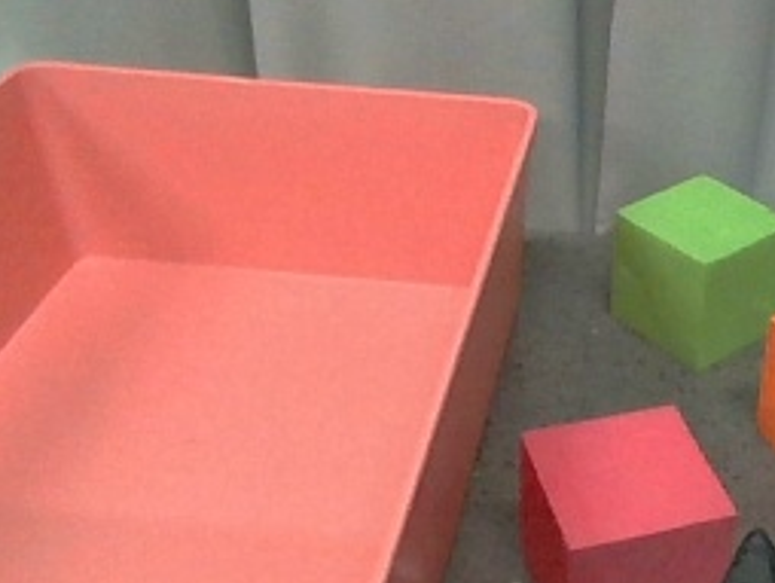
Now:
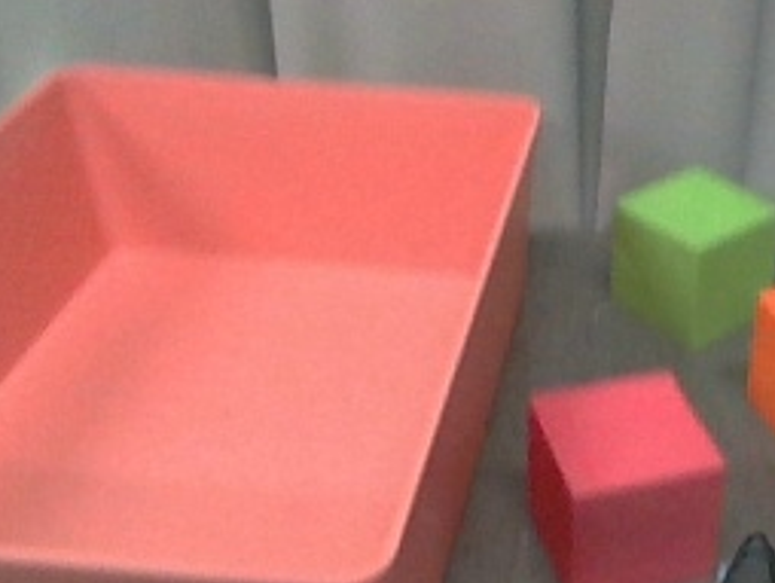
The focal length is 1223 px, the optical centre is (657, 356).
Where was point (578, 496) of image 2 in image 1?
[574, 545]
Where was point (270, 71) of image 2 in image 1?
[248, 67]
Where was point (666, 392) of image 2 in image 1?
[670, 424]
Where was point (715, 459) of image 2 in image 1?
[724, 504]
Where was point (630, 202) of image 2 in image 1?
[632, 213]
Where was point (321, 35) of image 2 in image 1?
[304, 28]
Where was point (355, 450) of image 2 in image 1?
[335, 482]
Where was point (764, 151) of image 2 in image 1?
out of view
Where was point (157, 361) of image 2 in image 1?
[124, 381]
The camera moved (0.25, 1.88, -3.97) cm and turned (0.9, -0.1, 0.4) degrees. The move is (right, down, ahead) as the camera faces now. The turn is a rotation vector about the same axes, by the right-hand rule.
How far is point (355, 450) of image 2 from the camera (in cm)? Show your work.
In image 1: (335, 482)
Lens distortion: small
Without the rotation = (335, 482) rotated by (-0.9, 0.1, -0.4) degrees = (338, 504)
Parallax in y = 504 − 450 = 54 px
Pixels from centre = 504 − 356 = 148 px
Depth = (focal length × move down − pixels from centre × move ahead) ÷ parallax = (1223 × 1.88 − 148 × (-3.97)) ÷ 54 = (2299.24 − (-587.56)) ÷ 54 = 2886.8 ÷ 54 = 53.5 cm
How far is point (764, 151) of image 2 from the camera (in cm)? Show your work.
In image 1: out of view, so can't triangulate
Depth ≈ 69.6 cm
